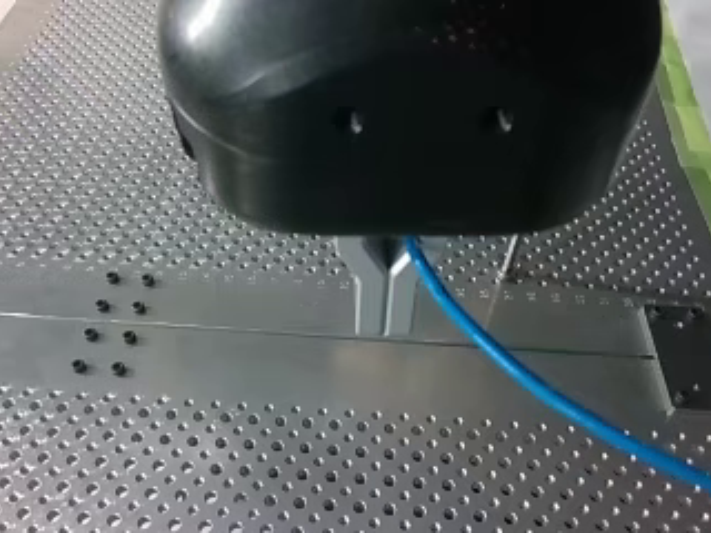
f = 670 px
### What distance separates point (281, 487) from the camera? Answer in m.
0.454 m

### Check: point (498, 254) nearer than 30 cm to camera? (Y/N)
N

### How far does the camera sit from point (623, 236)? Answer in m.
0.631 m

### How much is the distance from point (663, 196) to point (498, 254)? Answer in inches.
7.5 in

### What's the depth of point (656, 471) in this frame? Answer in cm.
47.5 cm

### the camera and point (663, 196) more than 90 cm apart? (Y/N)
N

